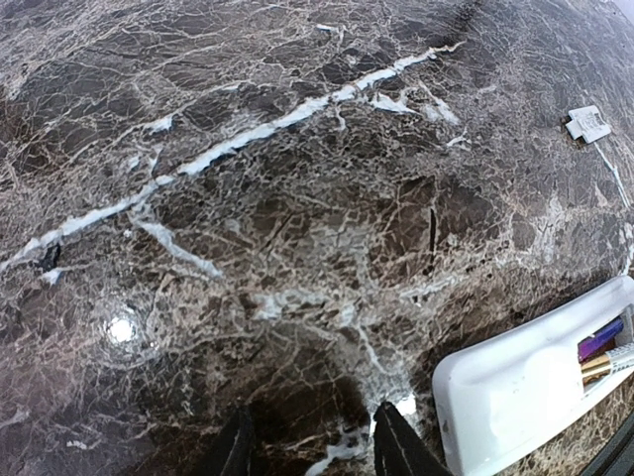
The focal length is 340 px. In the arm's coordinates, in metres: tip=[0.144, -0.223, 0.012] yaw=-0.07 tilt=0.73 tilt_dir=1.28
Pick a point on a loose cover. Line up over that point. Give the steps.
Loose cover: pixel (589, 121)
Spot straight below the gripper: (312, 414)
Offset right in the image ≈ 0.193 m
Offset up in the image ≈ 0.148 m
Image right, in the arm's axes = (cos(yaw), sin(yaw)) = (cos(-0.07), sin(-0.07)) = (0.998, -0.070)
Image up, in the arm's axes = (-sin(yaw), cos(yaw)) = (0.070, 0.998)
Move = offset right × image right + offset up × image up = 0.193 × (0.998, -0.070) + 0.148 × (0.070, 0.998) = (0.203, 0.134) m
Goal = tip + move = (0.144, -0.223) + (0.203, 0.134) = (0.347, -0.089) m
Distance to move = √(0.203² + 0.134²) = 0.243 m
Lined up already (within 0.02 m)? 0.243 ≥ 0.02, so no
